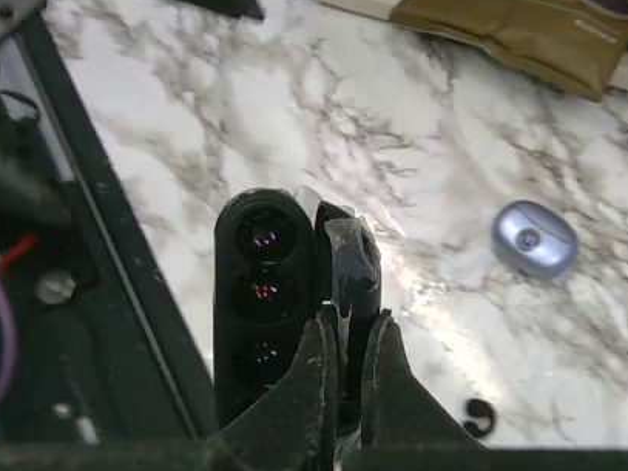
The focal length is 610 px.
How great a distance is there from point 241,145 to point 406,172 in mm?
148

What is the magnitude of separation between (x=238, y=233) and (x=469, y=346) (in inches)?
12.16

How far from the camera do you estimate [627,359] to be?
0.386 m

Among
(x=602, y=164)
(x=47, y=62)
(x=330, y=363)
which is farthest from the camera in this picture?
(x=47, y=62)

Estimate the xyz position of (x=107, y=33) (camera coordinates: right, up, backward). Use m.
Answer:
(-0.205, 0.202, -0.638)

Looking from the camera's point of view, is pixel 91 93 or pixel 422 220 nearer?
pixel 422 220

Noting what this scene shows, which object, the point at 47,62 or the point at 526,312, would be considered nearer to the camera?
the point at 526,312

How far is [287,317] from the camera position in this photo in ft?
0.490

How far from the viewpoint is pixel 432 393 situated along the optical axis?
1.345 feet

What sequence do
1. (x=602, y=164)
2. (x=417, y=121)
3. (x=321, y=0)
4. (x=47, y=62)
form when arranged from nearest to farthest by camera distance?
(x=602, y=164) → (x=417, y=121) → (x=321, y=0) → (x=47, y=62)

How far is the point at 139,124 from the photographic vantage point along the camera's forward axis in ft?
1.892

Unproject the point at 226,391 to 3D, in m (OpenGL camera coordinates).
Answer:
(-0.021, -0.039, -0.152)

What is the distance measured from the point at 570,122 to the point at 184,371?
359 mm

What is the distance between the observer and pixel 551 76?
440 millimetres

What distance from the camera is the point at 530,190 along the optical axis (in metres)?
0.456

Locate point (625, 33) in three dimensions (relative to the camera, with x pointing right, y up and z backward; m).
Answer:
(0.228, 0.149, -0.424)

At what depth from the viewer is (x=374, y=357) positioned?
0.383ft

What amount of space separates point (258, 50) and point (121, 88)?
13.6 centimetres

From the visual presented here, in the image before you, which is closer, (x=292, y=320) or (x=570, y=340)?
(x=292, y=320)

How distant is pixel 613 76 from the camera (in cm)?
46.0

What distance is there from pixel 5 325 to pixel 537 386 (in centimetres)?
41.2

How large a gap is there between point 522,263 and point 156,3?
457 mm

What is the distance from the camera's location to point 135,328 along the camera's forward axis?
1.602 feet
